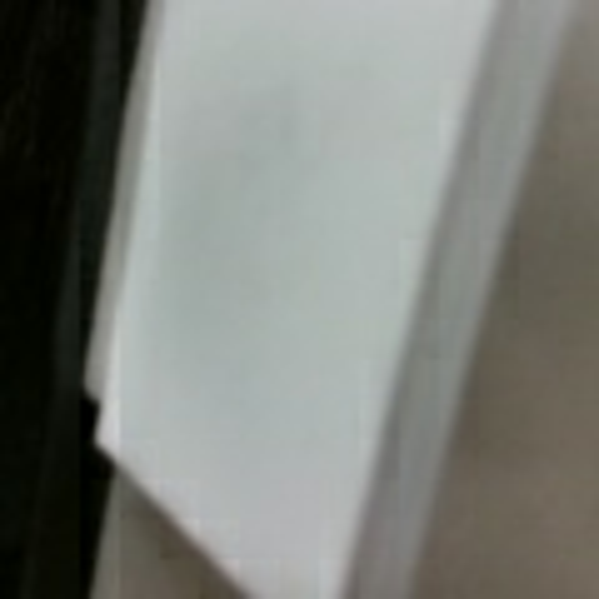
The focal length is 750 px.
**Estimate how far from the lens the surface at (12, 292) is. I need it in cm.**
About 11.5 centimetres.

